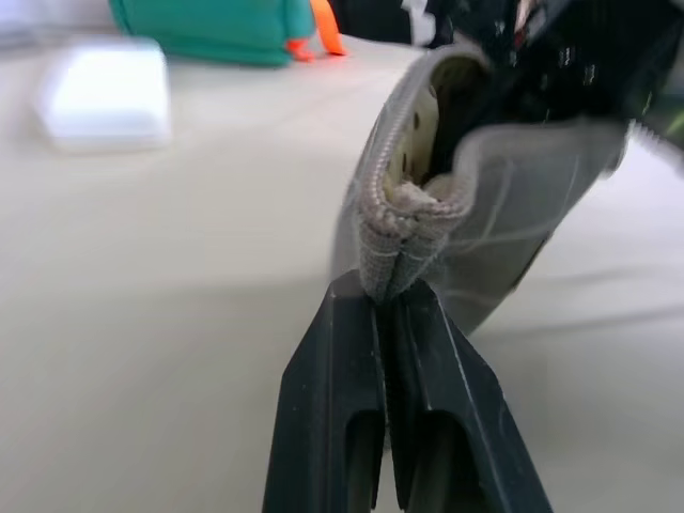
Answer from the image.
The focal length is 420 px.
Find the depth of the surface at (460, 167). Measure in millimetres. 73 mm
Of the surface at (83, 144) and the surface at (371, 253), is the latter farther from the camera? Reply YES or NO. NO
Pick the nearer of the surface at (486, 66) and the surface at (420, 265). the surface at (420, 265)
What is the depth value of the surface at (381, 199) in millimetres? 67 mm
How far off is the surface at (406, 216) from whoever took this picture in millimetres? 65 mm
